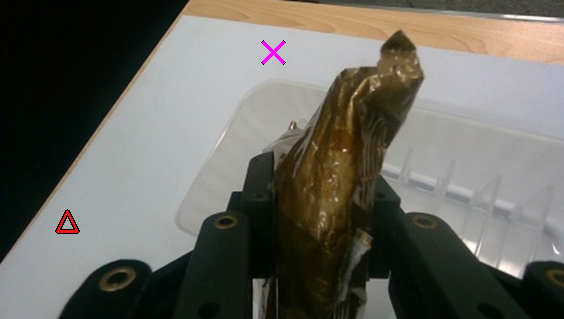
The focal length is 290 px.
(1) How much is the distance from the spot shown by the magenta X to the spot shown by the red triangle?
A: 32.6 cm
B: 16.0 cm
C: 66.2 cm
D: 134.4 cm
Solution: A: 32.6 cm
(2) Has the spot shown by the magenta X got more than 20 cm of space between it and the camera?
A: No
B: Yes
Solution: B: Yes
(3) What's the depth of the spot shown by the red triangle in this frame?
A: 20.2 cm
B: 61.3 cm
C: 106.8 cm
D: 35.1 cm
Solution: D: 35.1 cm
